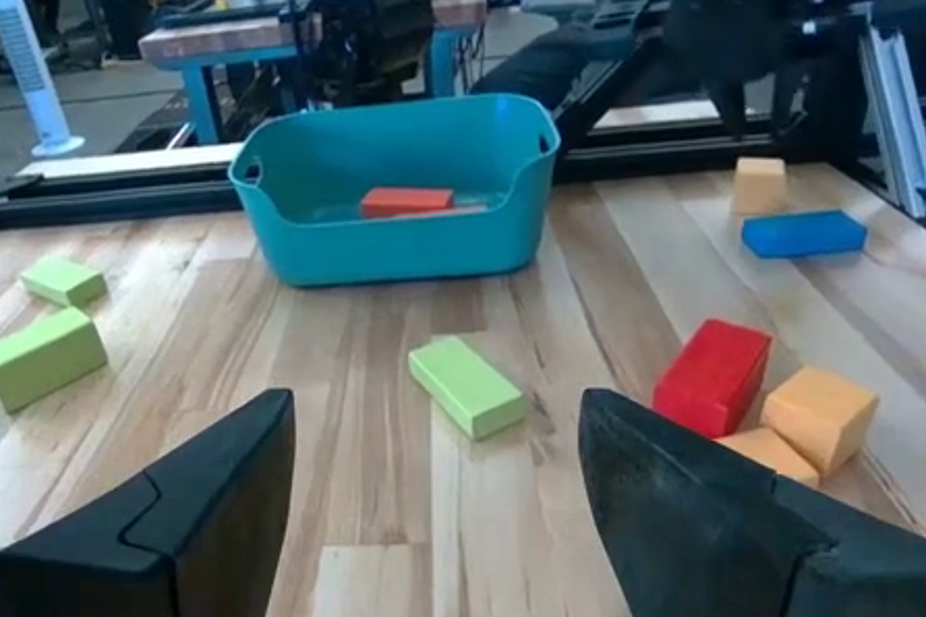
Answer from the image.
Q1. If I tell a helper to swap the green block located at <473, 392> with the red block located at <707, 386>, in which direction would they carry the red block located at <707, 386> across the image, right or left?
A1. Left.

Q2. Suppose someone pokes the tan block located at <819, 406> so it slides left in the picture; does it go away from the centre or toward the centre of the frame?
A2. Toward the centre.

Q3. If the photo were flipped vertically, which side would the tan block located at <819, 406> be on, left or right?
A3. Right.

